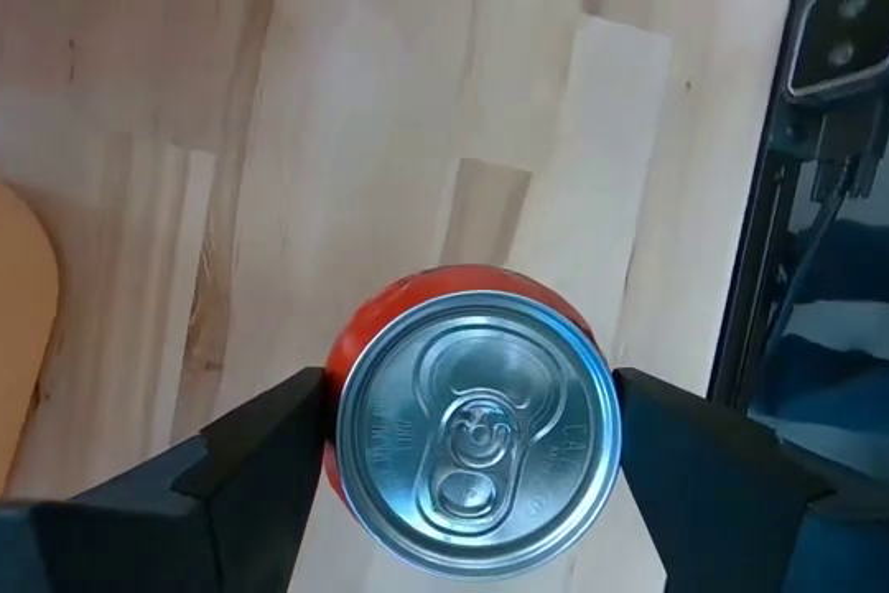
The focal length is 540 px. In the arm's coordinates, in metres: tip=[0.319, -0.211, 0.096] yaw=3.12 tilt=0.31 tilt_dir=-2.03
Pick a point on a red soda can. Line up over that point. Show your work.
Red soda can: at (474, 432)
Where the gripper would land: (477, 394)
Offset right in the picture ≈ -0.003 m
Offset up in the picture ≈ -0.003 m
Picture right, in the arm's axes = (cos(yaw), sin(yaw)) = (cos(3.12), sin(3.12)) = (-1.000, 0.022)
Picture up, in the arm's axes = (-sin(yaw), cos(yaw)) = (-0.022, -1.000)
Move = offset right × picture right + offset up × picture up = -0.003 × (-1.000, 0.022) + (-0.003) × (-0.022, -1.000) = (0.003, 0.003) m
New position = tip + move = (0.319, -0.211) + (0.003, 0.003) = (0.322, -0.208) m
Distance to move = √(0.003² + 0.003²) = 0.004 m
Already lined up (within 0.02 m)? 0.004 < 0.02, so yes
